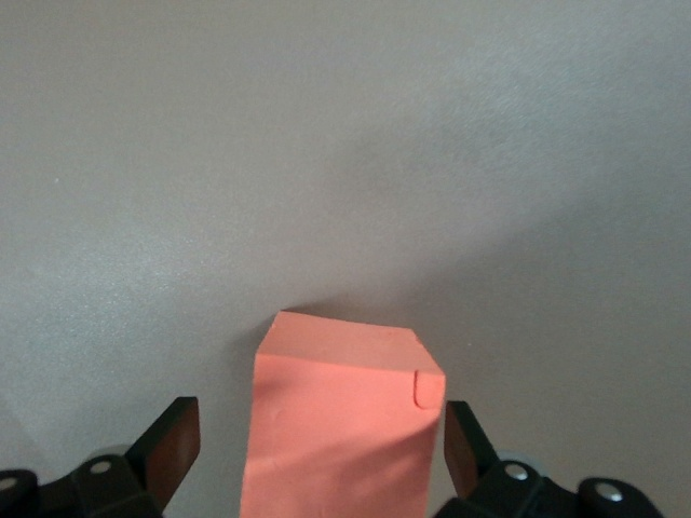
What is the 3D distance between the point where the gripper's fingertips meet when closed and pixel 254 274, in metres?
0.070

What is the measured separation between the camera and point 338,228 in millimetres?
187

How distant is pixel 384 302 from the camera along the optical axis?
19.1 centimetres

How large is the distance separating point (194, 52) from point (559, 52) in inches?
6.20

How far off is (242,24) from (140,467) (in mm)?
170

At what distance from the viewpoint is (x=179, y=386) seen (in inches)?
7.63

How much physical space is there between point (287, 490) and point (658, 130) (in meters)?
0.213

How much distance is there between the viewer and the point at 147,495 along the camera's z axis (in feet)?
0.284

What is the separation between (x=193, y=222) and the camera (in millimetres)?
185

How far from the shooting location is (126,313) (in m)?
0.189

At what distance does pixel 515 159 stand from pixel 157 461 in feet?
0.583

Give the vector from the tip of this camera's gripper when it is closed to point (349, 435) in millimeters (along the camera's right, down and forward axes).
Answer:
(10, -7, -29)

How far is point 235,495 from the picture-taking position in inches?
7.89

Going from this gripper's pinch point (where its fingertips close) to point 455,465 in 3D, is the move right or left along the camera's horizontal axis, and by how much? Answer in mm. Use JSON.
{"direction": "right", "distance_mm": 45}

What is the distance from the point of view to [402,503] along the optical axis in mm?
139

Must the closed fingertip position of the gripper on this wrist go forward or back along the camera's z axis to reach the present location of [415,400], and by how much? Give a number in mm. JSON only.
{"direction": "back", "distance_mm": 28}

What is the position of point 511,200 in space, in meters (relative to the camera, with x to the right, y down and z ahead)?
(0.073, -0.028, 0.187)

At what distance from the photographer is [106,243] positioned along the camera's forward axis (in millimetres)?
186

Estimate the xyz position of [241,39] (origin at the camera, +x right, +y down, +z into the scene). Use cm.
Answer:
(-4.6, -9.6, 17.7)

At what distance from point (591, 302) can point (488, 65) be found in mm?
117

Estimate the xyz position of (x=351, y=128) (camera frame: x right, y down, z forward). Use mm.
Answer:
(1, -59, 182)

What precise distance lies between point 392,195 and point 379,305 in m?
0.050
